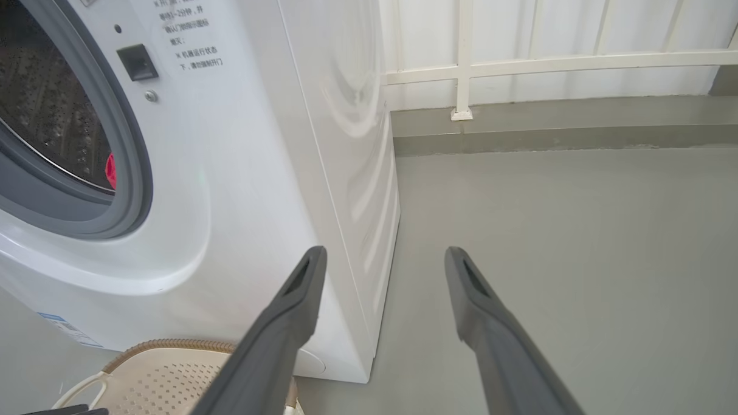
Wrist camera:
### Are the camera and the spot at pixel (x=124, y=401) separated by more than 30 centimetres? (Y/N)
Y.

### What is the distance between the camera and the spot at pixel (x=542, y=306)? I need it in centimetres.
52.3 centimetres.

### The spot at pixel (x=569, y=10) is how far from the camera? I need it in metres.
0.941 metres.

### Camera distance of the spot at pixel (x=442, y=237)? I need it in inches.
28.2 inches.

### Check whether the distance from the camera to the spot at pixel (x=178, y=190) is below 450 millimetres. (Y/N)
Y.

